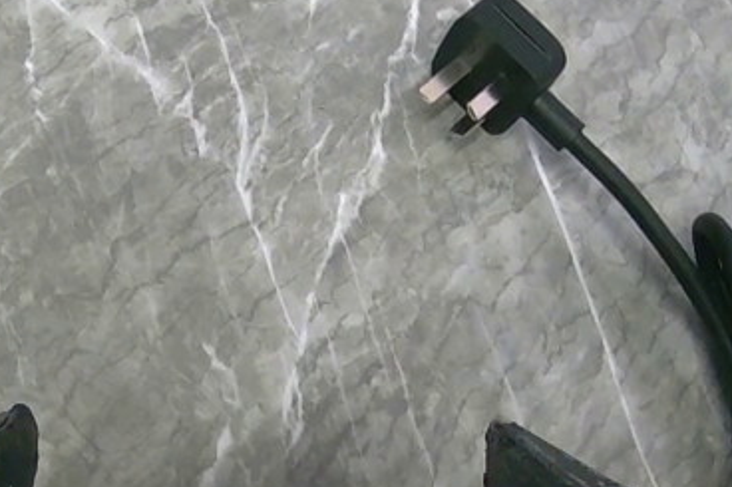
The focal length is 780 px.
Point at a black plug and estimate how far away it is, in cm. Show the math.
Location: (498, 64)
Edges: (449, 30), (566, 146)
Size in pixels = √((566 − 449)² + (146 − 30)²) = 165 px
Real size ≈ 5.3 cm
Depth = focal length × real size / size in pixels = 780 × 5.3 / 165 = 25.1 cm
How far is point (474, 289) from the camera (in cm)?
24.6
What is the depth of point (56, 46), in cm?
23.1
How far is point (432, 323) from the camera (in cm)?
23.9
